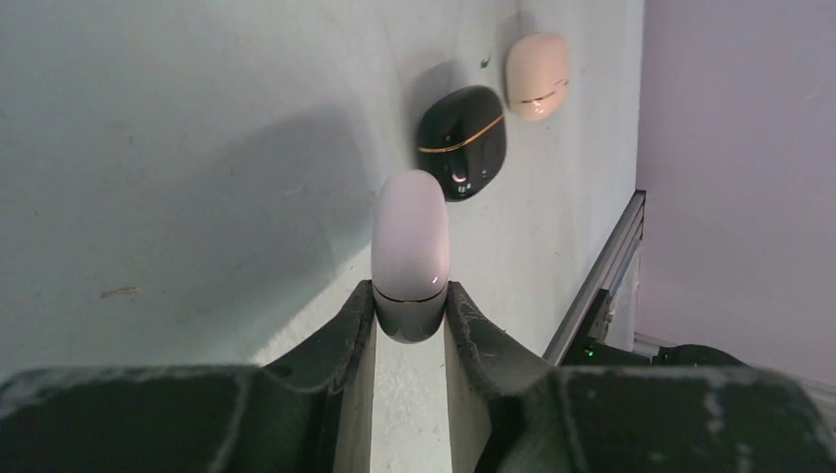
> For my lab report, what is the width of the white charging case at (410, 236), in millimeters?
21 mm
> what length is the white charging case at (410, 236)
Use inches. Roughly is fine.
2 in
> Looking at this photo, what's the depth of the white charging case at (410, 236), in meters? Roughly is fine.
0.11 m
